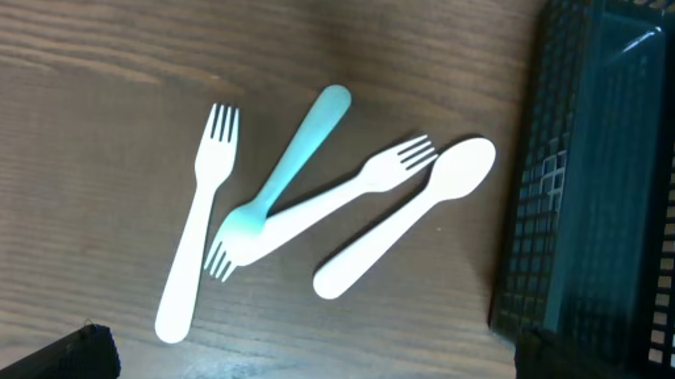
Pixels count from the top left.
Please report the distance between the lens and pixel (190, 74). Answer: 30 centimetres
Please report the distance between the lens and pixel (476, 234). Answer: 31 centimetres
Please report the distance between the lens and pixel (192, 219). Answer: 29 centimetres
Please report the distance between the lens and pixel (209, 16). Answer: 31 centimetres
Please report the distance between the lens and pixel (590, 50). Answer: 26 centimetres
